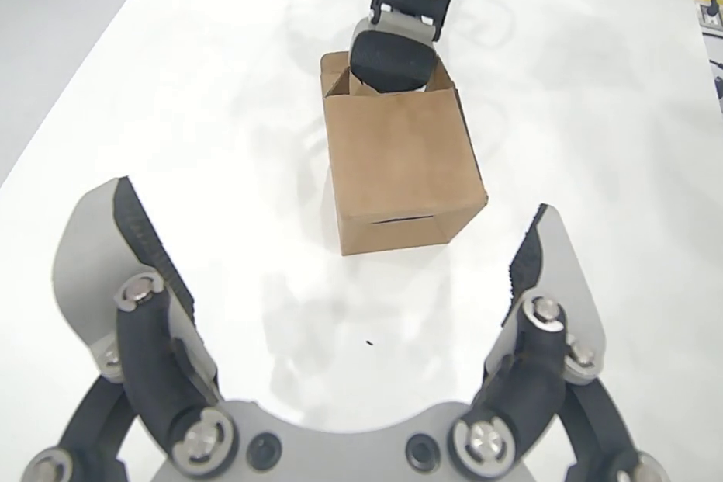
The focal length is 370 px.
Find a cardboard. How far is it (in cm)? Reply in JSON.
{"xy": [403, 165], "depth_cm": 21.0}
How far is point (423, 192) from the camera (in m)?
0.204
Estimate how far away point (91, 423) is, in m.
0.074
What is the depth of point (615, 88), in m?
0.345
